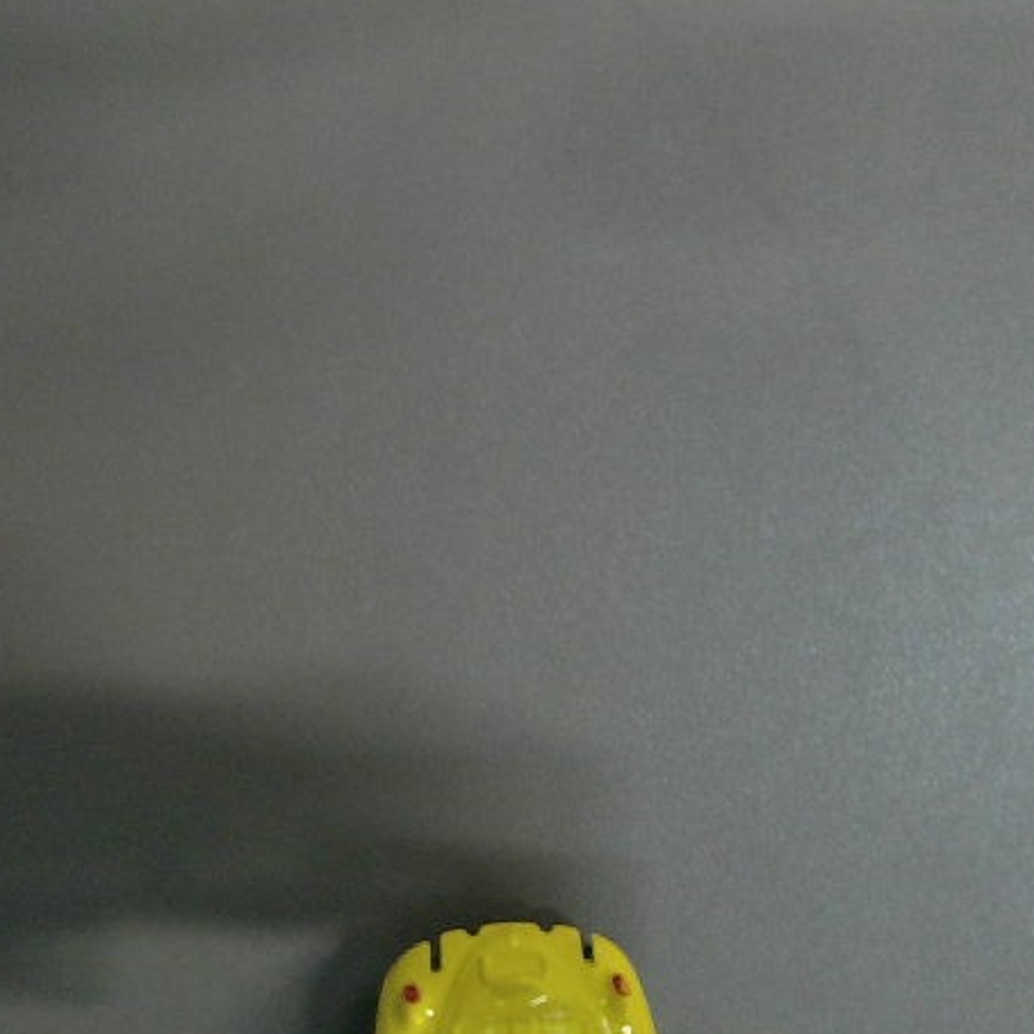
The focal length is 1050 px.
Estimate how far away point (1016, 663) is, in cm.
18.9
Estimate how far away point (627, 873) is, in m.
0.186
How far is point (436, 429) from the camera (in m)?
0.178
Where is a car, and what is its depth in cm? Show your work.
Position in the image: (506, 1000)
Edge pixels: (379, 1002), (645, 1002)
Apparent size = 645 - 379 = 266 px
Physical size ≈ 4.3 cm
Distance from the camera = focal length × physical size / apparent size = 1050 × 4.3 / 266 = 17.0 cm
